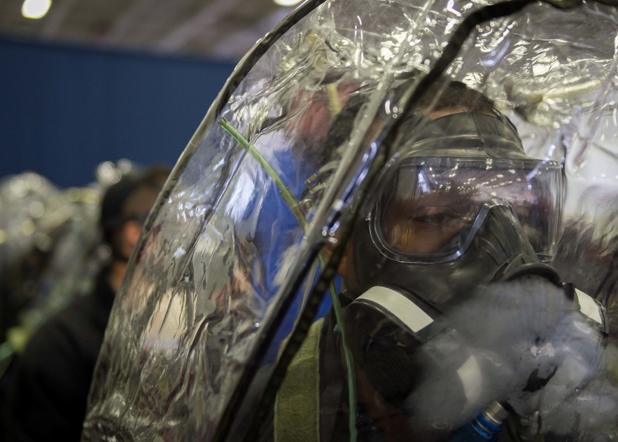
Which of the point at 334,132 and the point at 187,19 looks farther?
the point at 187,19

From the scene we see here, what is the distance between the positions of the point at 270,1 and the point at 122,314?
7.81 meters

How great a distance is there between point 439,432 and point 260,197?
0.31 m

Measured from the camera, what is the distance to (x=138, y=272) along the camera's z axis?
2.99 feet

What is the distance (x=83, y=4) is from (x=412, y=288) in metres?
8.82

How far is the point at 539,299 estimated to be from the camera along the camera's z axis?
70 centimetres

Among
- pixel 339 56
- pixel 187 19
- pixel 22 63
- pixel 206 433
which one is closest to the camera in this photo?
pixel 206 433

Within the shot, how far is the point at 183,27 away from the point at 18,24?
232cm

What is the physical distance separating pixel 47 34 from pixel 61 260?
25.3 ft

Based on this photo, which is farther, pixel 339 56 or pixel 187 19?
pixel 187 19

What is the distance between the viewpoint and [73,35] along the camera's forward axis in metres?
10.1

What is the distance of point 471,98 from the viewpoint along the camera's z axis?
72 cm

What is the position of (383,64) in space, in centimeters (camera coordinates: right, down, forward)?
(8, -16, 70)

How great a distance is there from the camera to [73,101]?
20.0ft

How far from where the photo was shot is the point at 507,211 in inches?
28.1

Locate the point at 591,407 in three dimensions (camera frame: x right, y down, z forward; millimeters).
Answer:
(317, 209, 749)

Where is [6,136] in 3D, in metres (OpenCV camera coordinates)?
(-2.79, -0.77, 6.14)

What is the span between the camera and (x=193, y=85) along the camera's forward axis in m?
6.32

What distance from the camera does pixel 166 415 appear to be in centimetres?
73

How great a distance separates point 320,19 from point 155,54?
5.79 meters

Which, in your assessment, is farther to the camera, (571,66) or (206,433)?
(571,66)

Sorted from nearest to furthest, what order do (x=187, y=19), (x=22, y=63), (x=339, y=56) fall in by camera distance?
(x=339, y=56), (x=22, y=63), (x=187, y=19)

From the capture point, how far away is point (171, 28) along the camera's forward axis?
31.3 ft
